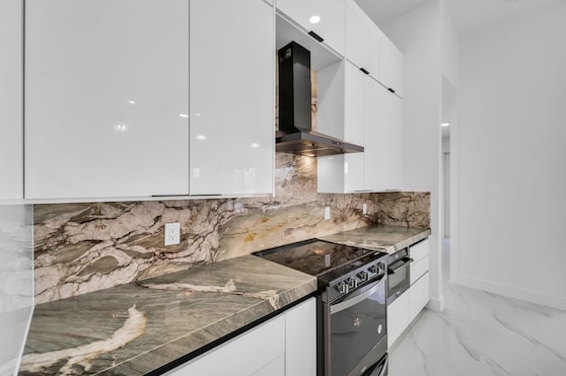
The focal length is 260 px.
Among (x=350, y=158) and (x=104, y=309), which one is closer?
(x=104, y=309)

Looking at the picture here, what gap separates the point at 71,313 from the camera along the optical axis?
0.96 meters

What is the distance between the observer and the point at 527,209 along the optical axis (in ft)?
9.72

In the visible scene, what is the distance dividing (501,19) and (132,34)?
3.97 m

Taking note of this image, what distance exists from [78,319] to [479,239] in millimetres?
3958

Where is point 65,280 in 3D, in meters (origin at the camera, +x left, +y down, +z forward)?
(0.91, 0.38, 1.09)

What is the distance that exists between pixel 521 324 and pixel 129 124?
357 cm

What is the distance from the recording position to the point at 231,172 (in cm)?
128

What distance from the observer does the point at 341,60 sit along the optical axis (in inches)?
78.8

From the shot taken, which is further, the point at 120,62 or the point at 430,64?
the point at 430,64

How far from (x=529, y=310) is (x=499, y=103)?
91.6 inches

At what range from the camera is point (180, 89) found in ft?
3.54

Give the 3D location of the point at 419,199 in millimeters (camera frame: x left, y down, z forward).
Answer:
(-1463, 118, 2814)

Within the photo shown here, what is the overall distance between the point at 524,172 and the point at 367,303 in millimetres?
2794

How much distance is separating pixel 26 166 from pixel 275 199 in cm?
141

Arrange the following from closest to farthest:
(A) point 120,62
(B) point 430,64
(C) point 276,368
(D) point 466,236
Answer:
(A) point 120,62
(C) point 276,368
(B) point 430,64
(D) point 466,236

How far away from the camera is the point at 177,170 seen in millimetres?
1081

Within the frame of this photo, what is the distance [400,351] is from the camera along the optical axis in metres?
2.13

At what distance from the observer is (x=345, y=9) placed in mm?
1978

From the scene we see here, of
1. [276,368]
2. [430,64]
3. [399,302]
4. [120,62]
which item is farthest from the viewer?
[430,64]

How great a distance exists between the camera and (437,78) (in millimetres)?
2671

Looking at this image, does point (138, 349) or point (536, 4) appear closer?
point (138, 349)

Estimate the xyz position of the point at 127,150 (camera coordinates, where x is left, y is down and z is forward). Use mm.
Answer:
(567, -137, 947)
